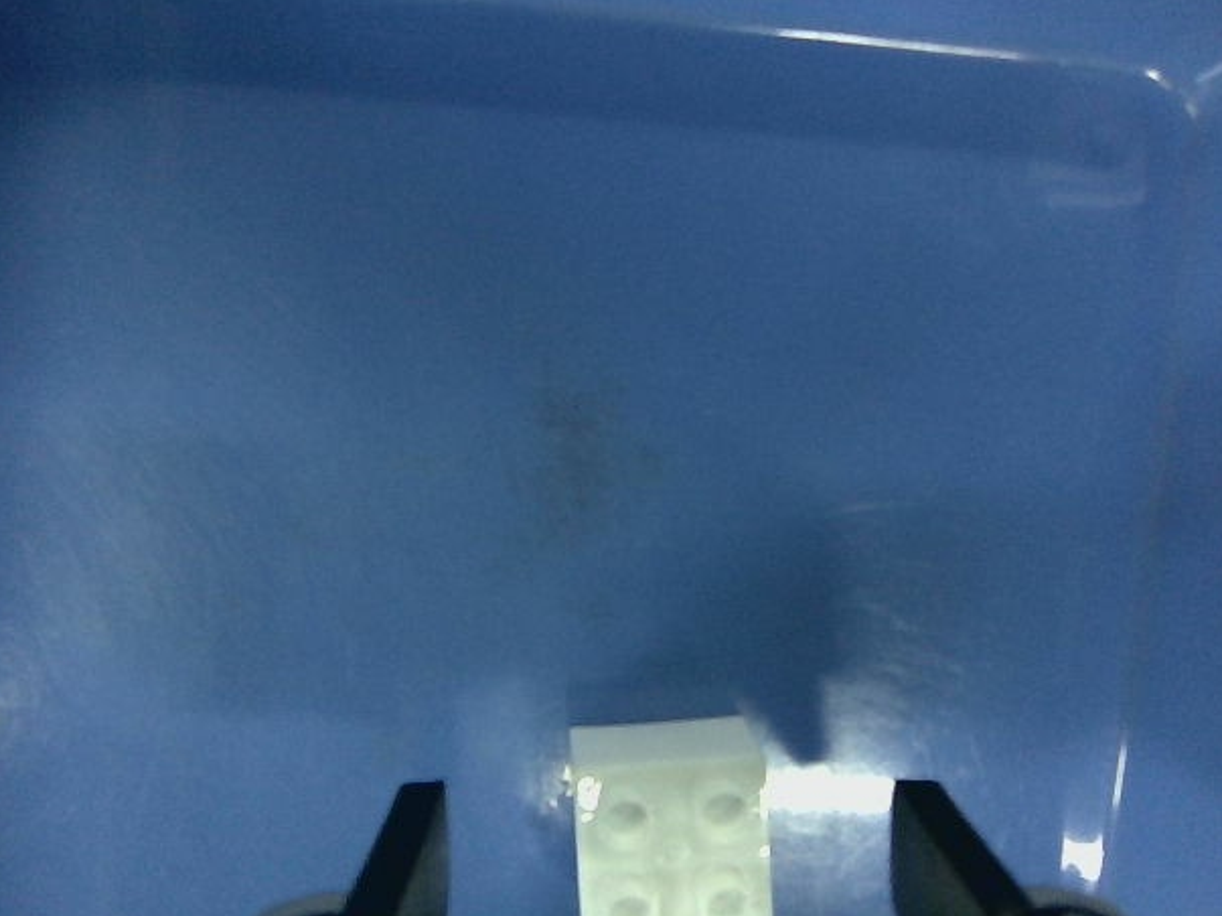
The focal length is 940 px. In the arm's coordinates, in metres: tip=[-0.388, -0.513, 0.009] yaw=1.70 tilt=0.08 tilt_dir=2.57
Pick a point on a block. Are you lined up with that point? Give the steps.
Block: pixel (671, 823)
Spot straight below the gripper: (675, 811)
Error right in the image: about -0.001 m
Error up in the image: about 0.000 m
Image right, in the arm's axes = (cos(yaw), sin(yaw)) = (cos(1.70), sin(1.70)) = (-0.129, 0.992)
Image up, in the arm's axes = (-sin(yaw), cos(yaw)) = (-0.992, -0.129)
Move = error right * image right + error up * image up = -0.001 * (-0.129, 0.992) + 0.000 * (-0.992, -0.129) = (0.000, -0.001) m
New position = tip + move = (-0.388, -0.513) + (0.000, -0.001) = (-0.388, -0.514) m
Length of the move = sqrt(0.000^2 + (-0.001)^2) = 0.001 m
Lined up (within 0.02 m)? 0.001 < 0.02, so yes
